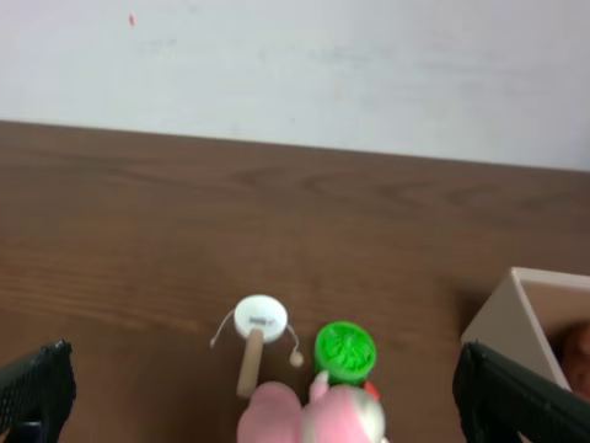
Which way is the pink-and-white plush toy at pixel (342,417) from the hand, and how far along each of the hand's axes? In inches, please. Round it. Write numbers in words. -> right: two inches; down: seven inches; forward: five inches
The distance from the gripper fingertips to the wooden stick is what? In inches, please. Round it. Write numbers in words. -> ten inches
How far sideways must you move the gripper to be aligned with the green round ridged toy at pixel (344,342)? In inches, please. Round it. Write numbers in words. -> right: three inches
Estimate the camera's range to the green round ridged toy at pixel (344,342). In inches, please. Round it. Write numbers in words. -> fourteen inches
